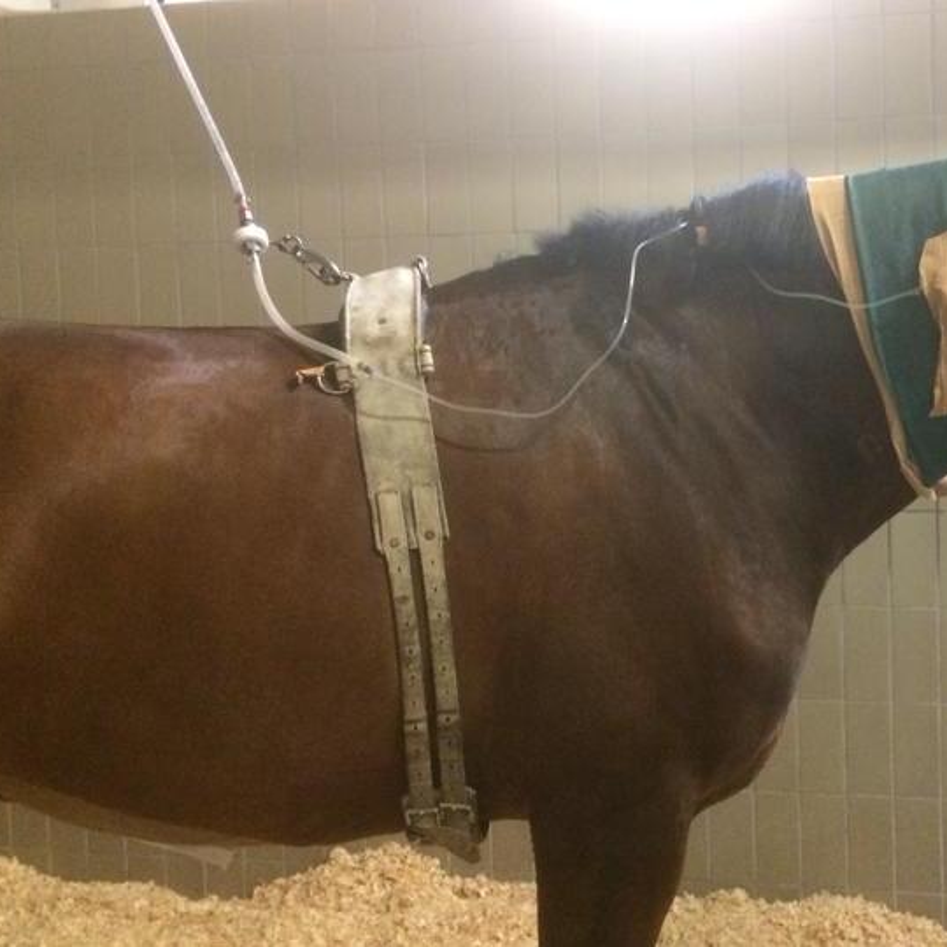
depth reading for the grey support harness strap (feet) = 6.2
